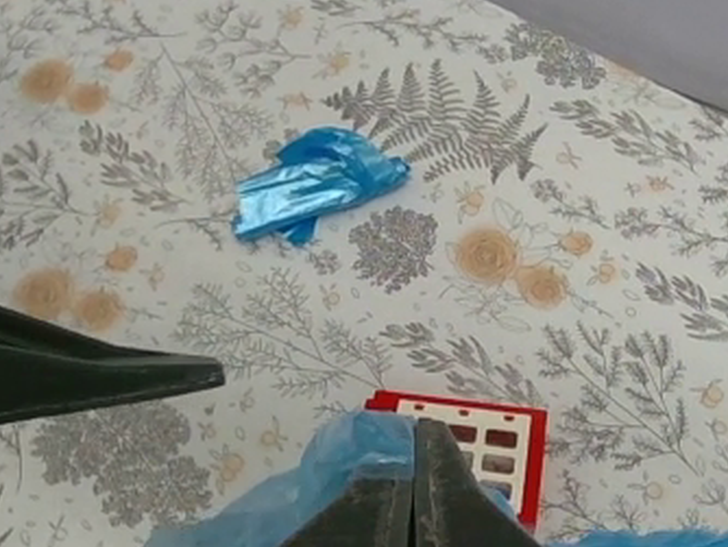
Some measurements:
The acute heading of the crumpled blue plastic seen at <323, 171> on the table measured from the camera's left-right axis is 24°.
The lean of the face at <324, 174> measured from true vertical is 57°.
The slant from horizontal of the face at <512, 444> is 1°.
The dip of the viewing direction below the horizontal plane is 60°.
